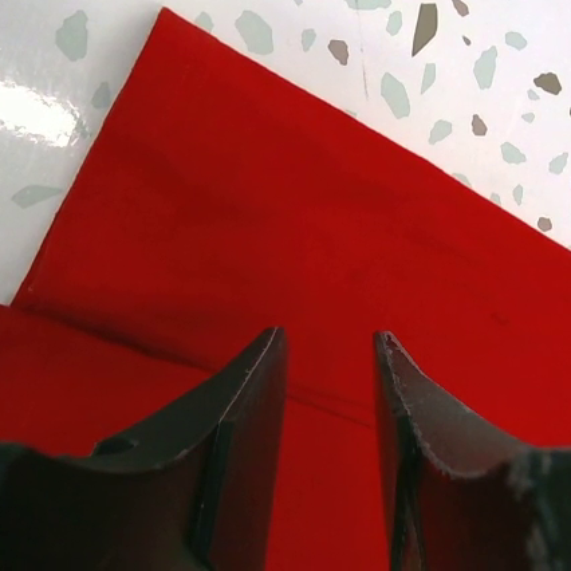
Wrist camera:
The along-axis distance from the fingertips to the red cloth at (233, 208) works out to 2.7 in.
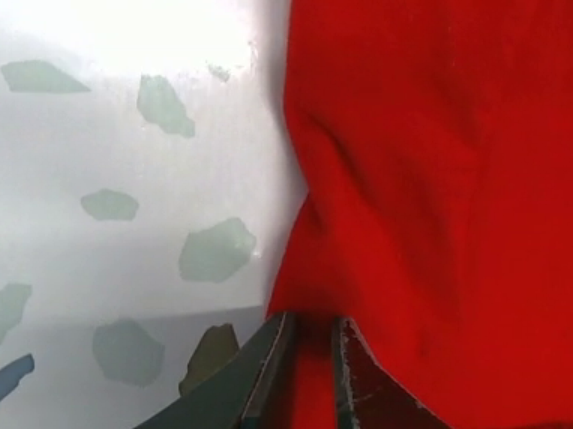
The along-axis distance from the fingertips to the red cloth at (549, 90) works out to 2.7 in.
